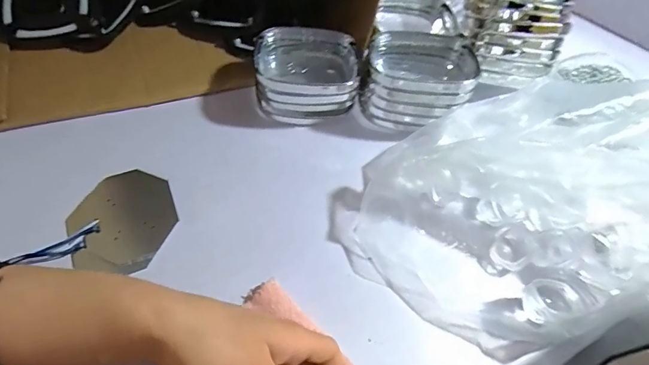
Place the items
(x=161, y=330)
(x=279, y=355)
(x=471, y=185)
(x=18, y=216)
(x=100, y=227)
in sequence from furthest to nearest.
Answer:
(x=18, y=216) → (x=471, y=185) → (x=100, y=227) → (x=279, y=355) → (x=161, y=330)

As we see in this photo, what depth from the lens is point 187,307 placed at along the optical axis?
0.24 metres

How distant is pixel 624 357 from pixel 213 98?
1.484 ft

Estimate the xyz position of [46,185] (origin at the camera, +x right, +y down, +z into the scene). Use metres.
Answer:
(-0.353, 0.004, 0.498)

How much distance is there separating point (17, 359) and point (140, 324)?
0.08 meters

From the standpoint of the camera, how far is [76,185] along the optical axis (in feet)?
1.68

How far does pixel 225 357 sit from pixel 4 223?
0.46 meters

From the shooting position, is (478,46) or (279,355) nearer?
(279,355)

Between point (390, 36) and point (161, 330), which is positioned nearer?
point (161, 330)

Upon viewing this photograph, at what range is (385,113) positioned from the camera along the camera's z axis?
44.1 centimetres

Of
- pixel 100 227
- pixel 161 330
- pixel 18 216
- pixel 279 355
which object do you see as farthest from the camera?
pixel 18 216

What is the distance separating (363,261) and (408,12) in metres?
0.39

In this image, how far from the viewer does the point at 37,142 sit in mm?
446

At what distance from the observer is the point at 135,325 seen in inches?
9.14

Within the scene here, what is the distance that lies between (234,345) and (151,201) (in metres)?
0.19

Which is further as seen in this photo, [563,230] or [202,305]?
[563,230]

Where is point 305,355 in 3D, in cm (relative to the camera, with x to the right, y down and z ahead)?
(-1.3, 11.9, 27.0)

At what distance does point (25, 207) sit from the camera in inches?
19.98

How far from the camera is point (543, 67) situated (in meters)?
0.48

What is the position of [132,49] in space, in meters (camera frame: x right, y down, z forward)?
(-0.238, -0.165, 0.488)

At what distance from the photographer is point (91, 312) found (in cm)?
23.7

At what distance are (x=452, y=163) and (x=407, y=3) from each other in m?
0.30

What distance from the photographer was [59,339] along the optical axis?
0.785 feet
